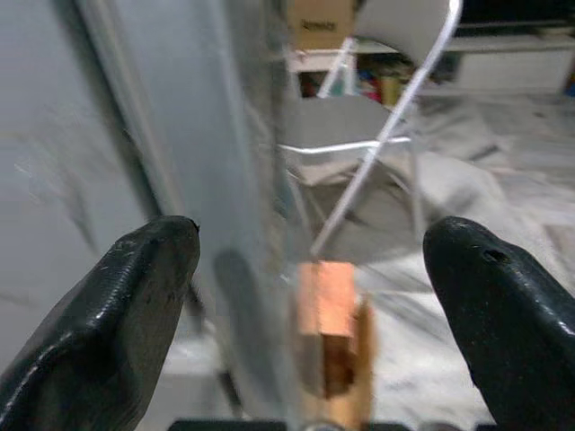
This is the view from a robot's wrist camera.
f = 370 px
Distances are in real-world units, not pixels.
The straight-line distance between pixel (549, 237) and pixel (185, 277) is 131 cm.
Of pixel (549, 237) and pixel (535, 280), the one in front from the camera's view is pixel (535, 280).
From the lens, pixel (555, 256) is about 106 cm away.
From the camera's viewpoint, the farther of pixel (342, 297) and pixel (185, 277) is pixel (342, 297).
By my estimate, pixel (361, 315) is 94 cm from the camera.
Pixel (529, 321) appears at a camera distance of 6 cm.
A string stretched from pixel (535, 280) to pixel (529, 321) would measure 1 cm.
